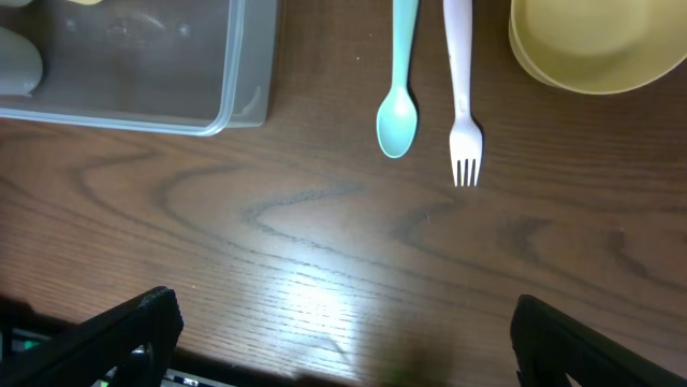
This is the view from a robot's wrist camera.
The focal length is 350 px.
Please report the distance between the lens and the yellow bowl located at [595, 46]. roughly 26.4 cm
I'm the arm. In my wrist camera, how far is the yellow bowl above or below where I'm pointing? up 6.3 cm
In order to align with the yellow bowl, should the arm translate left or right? right
